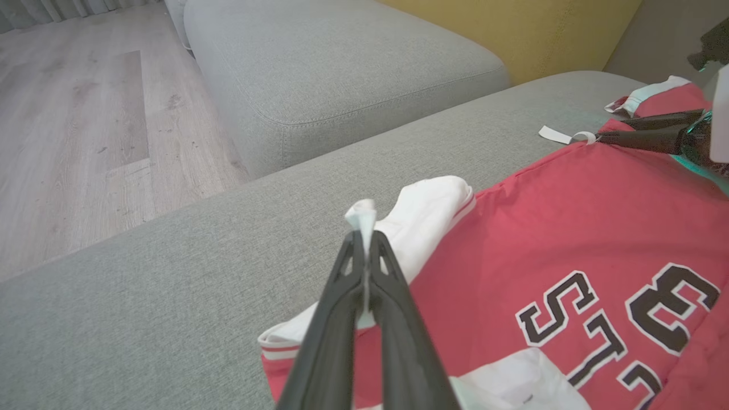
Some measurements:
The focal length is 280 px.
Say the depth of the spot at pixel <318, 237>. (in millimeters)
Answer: 220
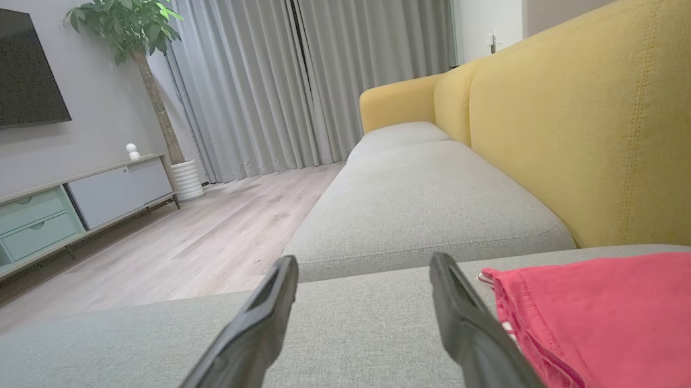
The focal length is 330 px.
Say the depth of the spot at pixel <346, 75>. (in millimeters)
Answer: 3602
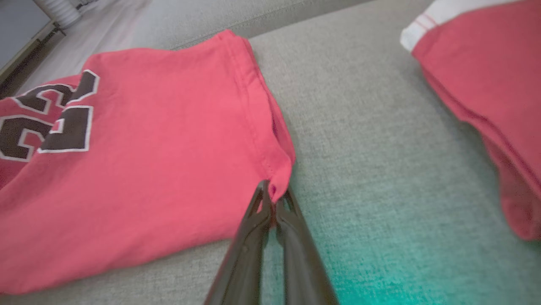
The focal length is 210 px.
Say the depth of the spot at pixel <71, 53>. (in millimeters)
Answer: 1637
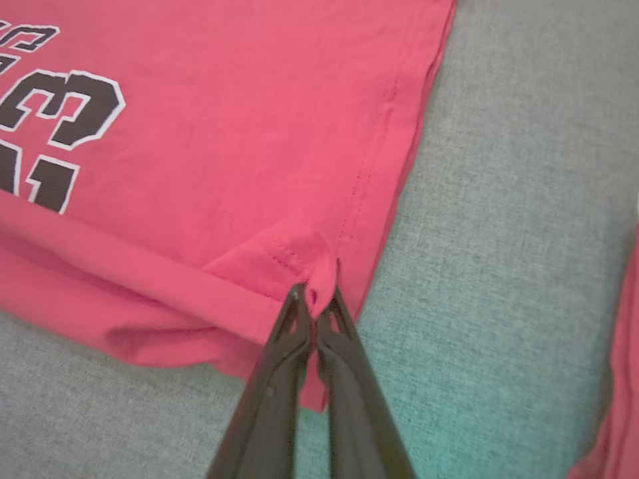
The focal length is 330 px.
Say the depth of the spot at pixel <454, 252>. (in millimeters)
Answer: 130
